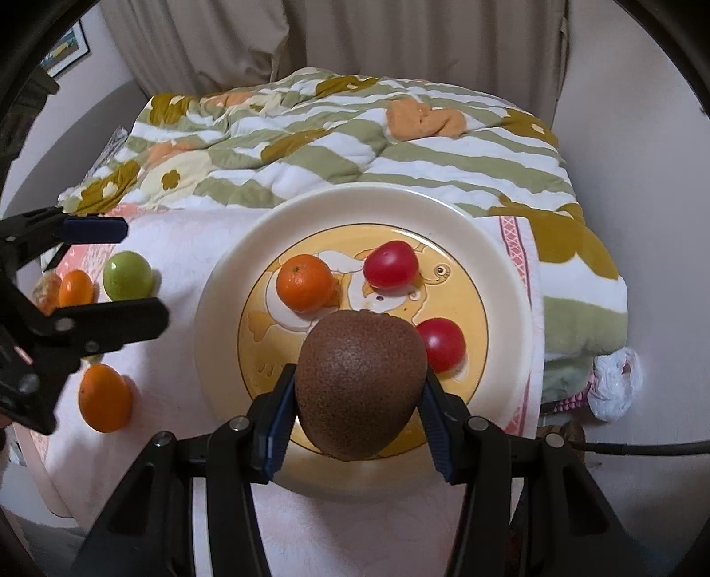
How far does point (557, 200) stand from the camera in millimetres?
417

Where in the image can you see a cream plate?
(231,275)

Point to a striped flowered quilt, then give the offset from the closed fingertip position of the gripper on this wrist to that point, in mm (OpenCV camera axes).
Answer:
(355, 147), offset (-2, -373, 392)

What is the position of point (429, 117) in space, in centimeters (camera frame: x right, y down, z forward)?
(19.1, -47.9, 56.9)

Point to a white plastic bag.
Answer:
[617, 382]

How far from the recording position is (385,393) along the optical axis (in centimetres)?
8.9

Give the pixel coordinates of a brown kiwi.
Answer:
[360, 391]

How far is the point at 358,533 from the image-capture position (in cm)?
11.6

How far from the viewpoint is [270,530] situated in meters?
0.119

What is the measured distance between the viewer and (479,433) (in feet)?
0.227

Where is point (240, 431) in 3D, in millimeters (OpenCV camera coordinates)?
(-35, 39, 71)

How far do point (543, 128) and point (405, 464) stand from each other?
99.6 cm

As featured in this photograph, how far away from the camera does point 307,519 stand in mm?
123

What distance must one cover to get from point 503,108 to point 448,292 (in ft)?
2.810

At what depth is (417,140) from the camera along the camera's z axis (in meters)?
0.578

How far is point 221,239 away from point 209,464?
8.53 inches

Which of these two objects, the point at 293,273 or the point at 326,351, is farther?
the point at 293,273

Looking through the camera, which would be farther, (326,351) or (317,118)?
(317,118)

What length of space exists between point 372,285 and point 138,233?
0.309m

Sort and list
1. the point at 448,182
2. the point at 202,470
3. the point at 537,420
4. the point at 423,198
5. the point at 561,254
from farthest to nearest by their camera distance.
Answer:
the point at 448,182 > the point at 561,254 > the point at 423,198 > the point at 537,420 > the point at 202,470

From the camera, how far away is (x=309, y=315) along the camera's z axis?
6.92 inches

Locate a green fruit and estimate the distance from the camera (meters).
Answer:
(127, 275), 0.175 meters
